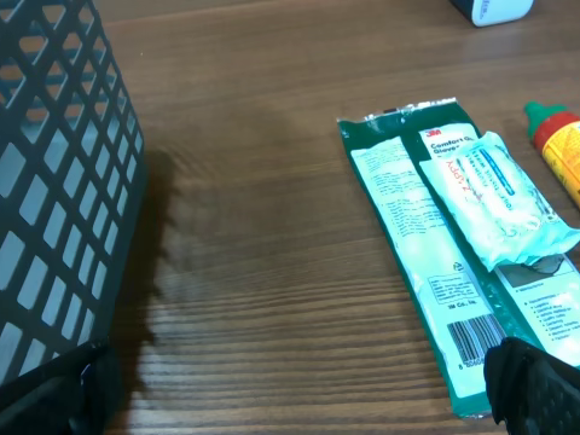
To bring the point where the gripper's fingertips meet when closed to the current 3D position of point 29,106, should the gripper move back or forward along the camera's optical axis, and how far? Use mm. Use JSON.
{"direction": "forward", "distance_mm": 114}

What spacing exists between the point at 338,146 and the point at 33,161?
0.912ft

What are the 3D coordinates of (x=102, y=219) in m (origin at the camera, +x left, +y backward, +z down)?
(0.134, -0.287, 0.001)

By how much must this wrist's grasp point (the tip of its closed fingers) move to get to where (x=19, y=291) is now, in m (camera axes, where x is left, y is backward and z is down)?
(0.136, -0.102, 0.002)

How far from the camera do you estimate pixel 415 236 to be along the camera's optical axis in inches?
12.59

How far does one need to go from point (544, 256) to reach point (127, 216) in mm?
337

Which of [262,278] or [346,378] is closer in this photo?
[346,378]

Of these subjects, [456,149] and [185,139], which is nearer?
[456,149]

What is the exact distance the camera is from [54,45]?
233mm

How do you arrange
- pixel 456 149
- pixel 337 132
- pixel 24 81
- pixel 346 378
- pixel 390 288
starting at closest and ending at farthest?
1. pixel 24 81
2. pixel 346 378
3. pixel 390 288
4. pixel 456 149
5. pixel 337 132

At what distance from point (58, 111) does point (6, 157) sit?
47 mm

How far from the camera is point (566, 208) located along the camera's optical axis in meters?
0.334

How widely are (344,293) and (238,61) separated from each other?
0.364m

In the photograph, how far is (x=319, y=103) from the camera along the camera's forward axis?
1.499 ft

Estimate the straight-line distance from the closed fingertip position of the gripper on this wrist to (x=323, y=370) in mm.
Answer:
201

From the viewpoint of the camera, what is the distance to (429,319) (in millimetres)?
278

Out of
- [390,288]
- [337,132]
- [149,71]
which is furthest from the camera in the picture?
[149,71]

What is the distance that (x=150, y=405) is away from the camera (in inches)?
11.03

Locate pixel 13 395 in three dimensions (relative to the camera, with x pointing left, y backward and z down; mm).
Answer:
(46, -67, 30)

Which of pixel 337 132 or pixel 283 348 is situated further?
pixel 337 132

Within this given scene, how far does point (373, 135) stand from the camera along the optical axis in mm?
399

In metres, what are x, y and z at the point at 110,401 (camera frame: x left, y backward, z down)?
(0.042, -0.094, 0.044)

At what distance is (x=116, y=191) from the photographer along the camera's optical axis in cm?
31.4

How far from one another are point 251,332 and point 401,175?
19.3cm

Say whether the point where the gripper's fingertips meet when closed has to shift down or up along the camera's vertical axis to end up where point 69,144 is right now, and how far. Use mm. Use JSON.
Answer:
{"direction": "up", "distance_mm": 78}

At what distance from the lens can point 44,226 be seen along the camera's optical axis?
216 mm

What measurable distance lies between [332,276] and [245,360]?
95 millimetres
